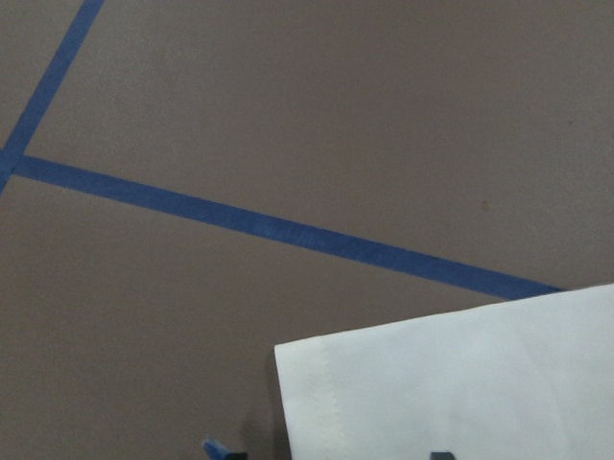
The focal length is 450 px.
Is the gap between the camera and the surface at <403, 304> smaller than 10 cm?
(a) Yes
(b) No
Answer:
b
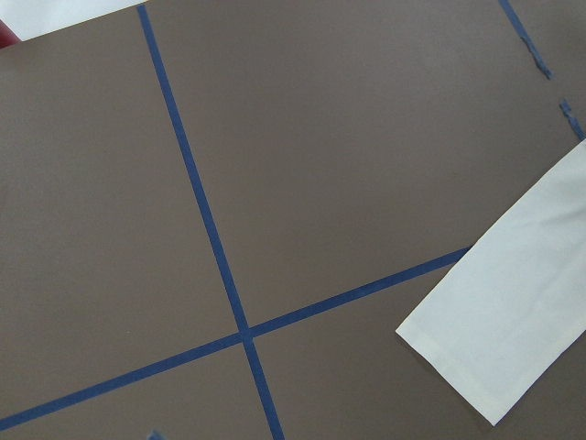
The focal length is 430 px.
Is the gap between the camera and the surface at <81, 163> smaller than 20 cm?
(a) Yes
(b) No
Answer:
b
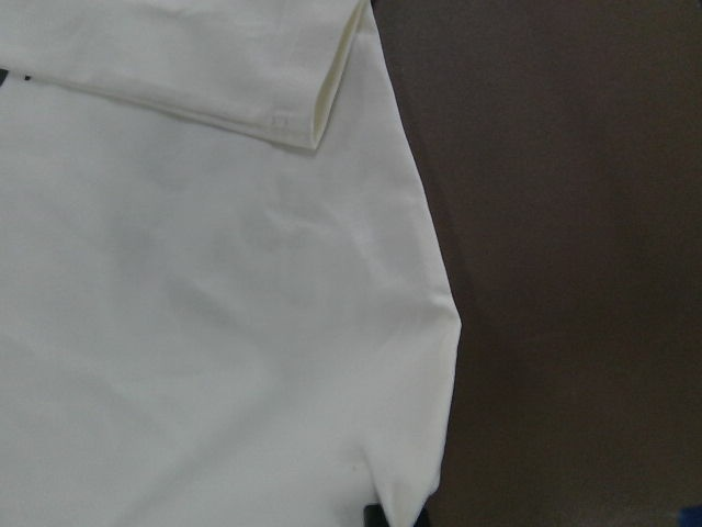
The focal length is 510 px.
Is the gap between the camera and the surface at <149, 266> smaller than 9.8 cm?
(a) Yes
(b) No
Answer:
b
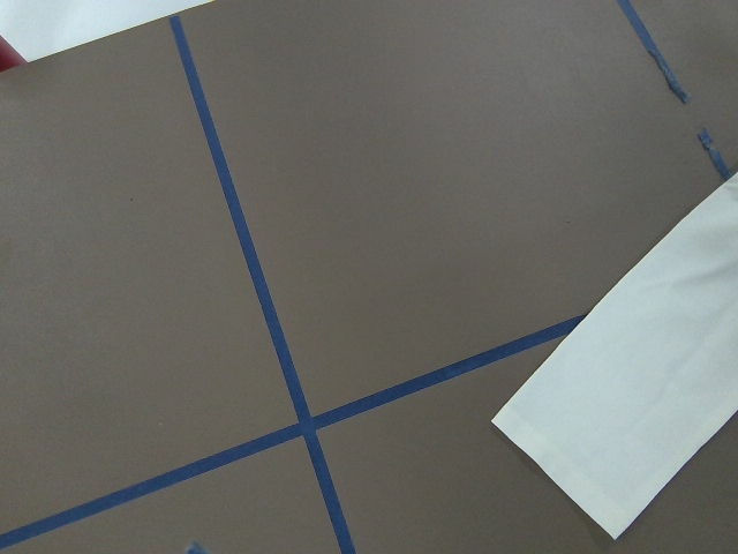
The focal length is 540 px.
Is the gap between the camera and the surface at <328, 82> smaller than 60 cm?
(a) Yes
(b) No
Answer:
a
